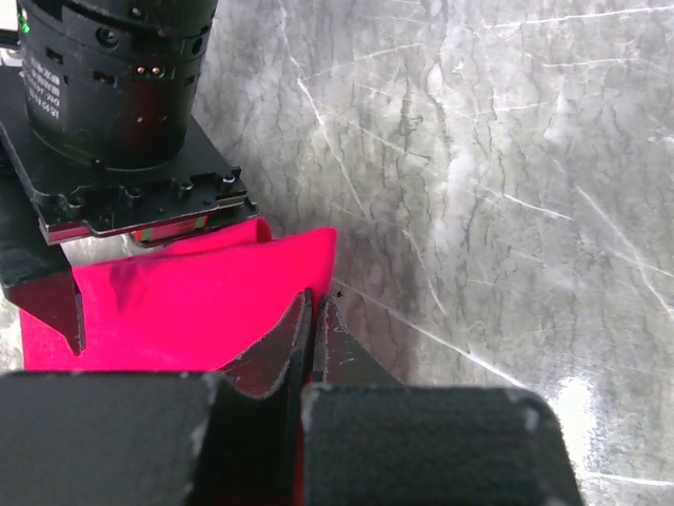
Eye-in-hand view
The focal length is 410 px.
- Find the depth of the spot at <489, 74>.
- I'd say 202 millimetres.
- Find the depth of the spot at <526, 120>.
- I'd say 195 millimetres.
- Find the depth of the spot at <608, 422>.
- I'd say 176 millimetres.
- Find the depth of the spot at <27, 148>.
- I'd say 142 millimetres.
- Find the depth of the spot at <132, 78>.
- I'd say 128 millimetres.
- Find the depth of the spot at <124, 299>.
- I'd say 234 millimetres.
